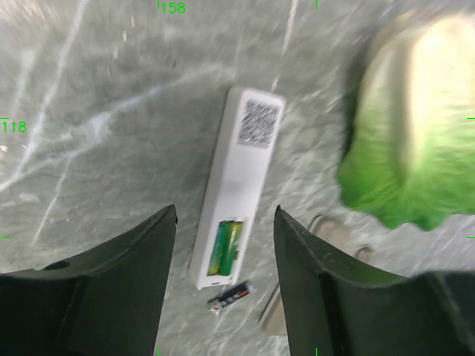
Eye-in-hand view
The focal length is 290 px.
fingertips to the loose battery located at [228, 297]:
14cm
